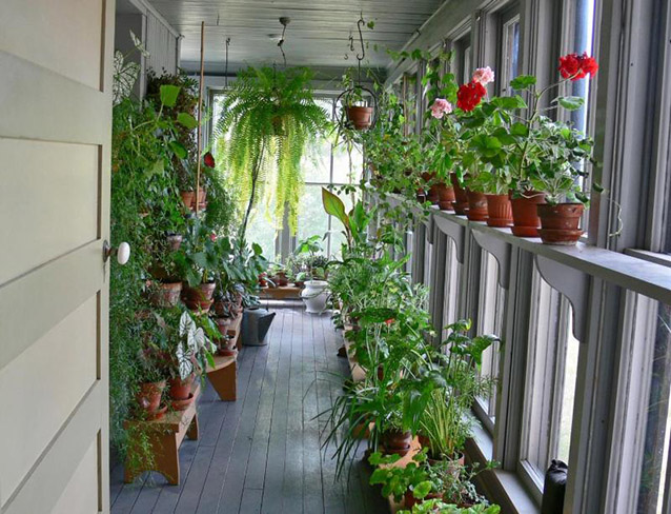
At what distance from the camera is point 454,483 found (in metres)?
2.73

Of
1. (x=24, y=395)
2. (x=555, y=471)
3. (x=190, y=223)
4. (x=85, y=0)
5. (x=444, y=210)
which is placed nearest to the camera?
(x=24, y=395)

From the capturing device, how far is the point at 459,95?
2.53 meters

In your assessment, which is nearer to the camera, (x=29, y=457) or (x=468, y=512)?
(x=29, y=457)

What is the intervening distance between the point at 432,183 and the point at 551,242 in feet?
5.22

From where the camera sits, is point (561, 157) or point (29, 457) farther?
point (561, 157)

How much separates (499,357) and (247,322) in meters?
3.29

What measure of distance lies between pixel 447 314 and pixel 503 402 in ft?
5.45

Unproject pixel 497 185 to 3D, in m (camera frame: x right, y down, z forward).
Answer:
(0.54, -0.23, 2.59)

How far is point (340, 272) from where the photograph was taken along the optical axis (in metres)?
5.00

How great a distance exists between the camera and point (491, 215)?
2.56 meters

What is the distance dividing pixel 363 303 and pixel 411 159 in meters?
0.89

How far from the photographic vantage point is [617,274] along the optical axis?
5.22ft

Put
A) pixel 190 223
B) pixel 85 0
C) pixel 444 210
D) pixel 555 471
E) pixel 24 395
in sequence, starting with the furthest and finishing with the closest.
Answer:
pixel 190 223 → pixel 444 210 → pixel 555 471 → pixel 85 0 → pixel 24 395

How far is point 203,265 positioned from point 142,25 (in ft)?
5.16

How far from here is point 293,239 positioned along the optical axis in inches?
334

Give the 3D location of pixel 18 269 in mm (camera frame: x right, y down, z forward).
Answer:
(-630, 24, 1560)

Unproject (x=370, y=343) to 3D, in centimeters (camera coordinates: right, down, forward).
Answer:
(17, 42, 382)

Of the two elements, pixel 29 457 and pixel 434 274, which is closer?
pixel 29 457

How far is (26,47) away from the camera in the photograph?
61.1 inches

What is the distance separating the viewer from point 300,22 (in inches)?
214

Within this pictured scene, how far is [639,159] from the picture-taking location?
1.99 meters

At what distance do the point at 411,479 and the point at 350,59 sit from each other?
5.06 meters
